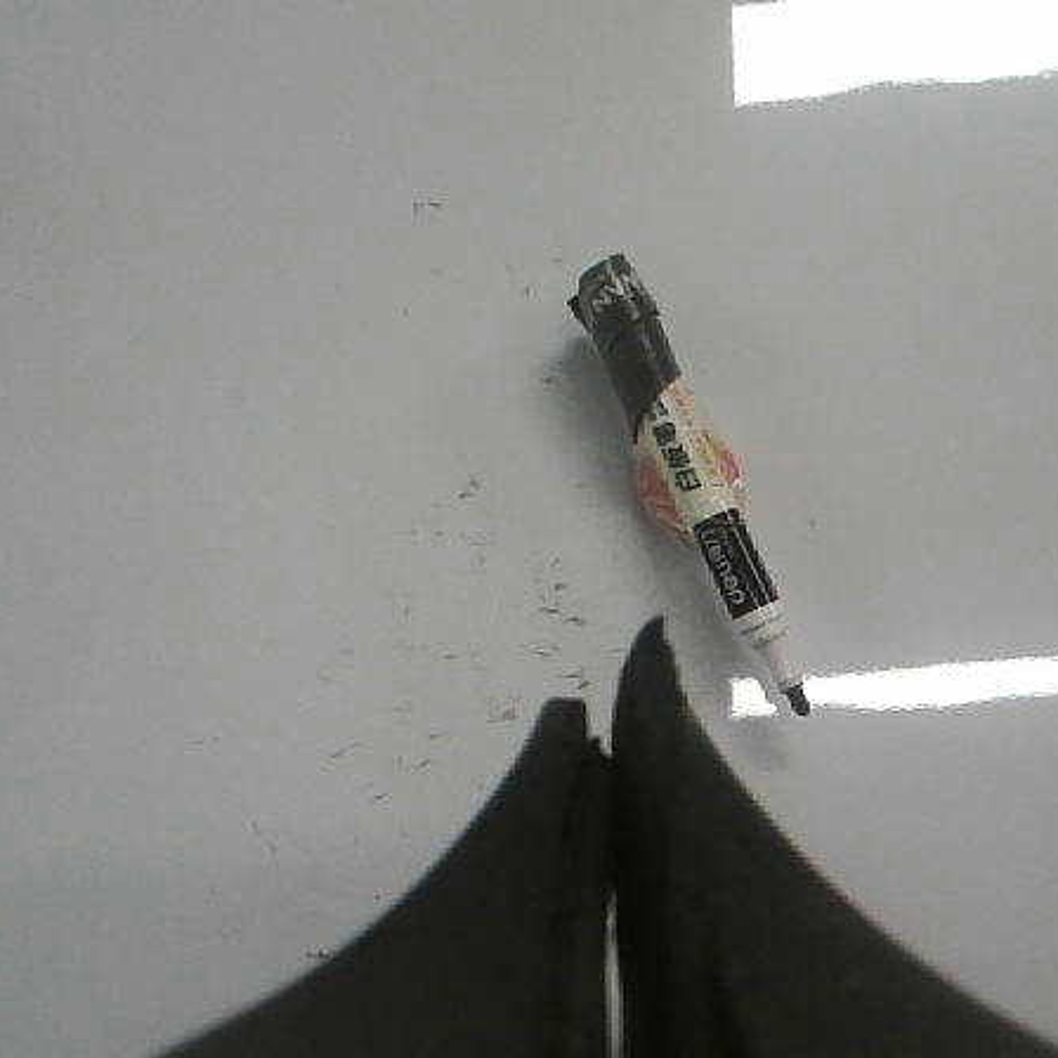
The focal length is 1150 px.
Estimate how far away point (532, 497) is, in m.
0.344
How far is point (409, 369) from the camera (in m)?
0.353
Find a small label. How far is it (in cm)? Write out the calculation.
Location: (738, 567)
Edge pixels: (711, 516), (755, 607)
Size in the image = sqrt((755 - 711)^2 + (607 - 516)^2) = 101 px
Actual size: about 2.7 cm
Depth = focal length * actual size / size in the image = 1150 * 2.7 / 101 = 30.7 cm
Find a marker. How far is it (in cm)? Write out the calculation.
Location: (690, 485)
Edge pixels: (583, 272), (806, 712)
Size in the image = sqrt((806 - 583)^2 + (712 - 272)^2) = 493 px
Actual size: about 13.7 cm
Depth = focal length * actual size / size in the image = 1150 * 13.7 / 493 = 32.0 cm
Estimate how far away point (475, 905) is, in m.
0.080
